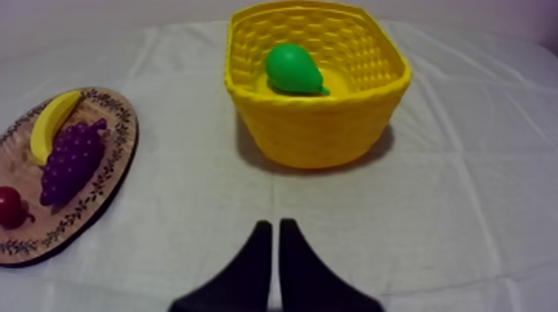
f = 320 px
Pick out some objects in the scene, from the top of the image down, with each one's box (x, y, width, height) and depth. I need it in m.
1. yellow basket: [225, 1, 187, 167], 0.385 m
2. green toy pear: [266, 44, 64, 51], 0.400 m
3. brown oval plate: [0, 87, 138, 180], 0.273 m
4. yellow toy banana: [31, 90, 50, 76], 0.353 m
5. purple toy grapes: [40, 119, 67, 88], 0.307 m

